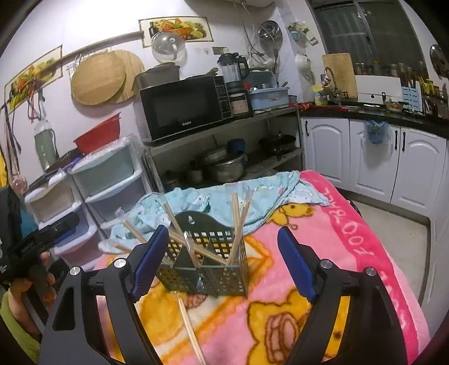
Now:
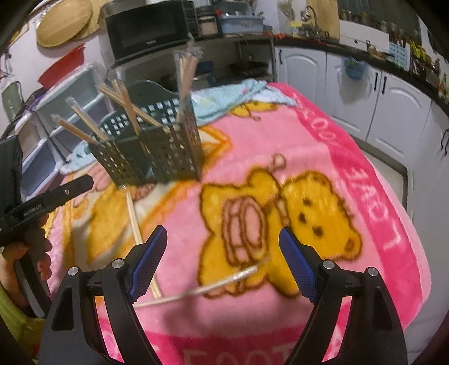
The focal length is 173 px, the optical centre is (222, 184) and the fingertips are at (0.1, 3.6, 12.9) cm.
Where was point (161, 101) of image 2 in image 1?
[214, 231]
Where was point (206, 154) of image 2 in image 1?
[251, 270]
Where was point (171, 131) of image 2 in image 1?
[227, 270]
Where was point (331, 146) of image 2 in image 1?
[359, 256]
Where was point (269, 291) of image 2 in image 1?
out of view
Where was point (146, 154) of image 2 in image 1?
[200, 276]
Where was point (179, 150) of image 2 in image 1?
[231, 276]
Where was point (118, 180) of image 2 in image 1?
[169, 287]
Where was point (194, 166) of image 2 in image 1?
[244, 289]
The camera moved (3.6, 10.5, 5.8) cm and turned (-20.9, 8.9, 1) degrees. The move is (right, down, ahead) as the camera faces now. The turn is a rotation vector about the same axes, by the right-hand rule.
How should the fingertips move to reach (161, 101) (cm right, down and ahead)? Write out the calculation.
Same point in image 1: (214, 231)
Lens distortion: too large to triangulate
Estimated depth ≈ 24.1 cm
Right of the camera ≈ -9.8 cm
Down from the camera ≈ -13.3 cm
Offset = (right, down, depth) - fingertips = (-9.8, -13.3, 24.1) - (0.1, 3.6, 12.9) = (-9.9, -16.9, 11.2) cm
Between the fingers? no
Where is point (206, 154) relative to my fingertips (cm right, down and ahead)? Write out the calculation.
Same point in image 1: (251, 270)
Lens distortion: too large to triangulate
Estimated depth ≈ 31.2 cm
Right of the camera ≈ -3.0 cm
Down from the camera ≈ -5.6 cm
Offset = (right, down, depth) - fingertips = (-3.0, -5.6, 31.2) - (0.1, 3.6, 12.9) = (-3.1, -9.2, 18.3) cm
Between the fingers? no
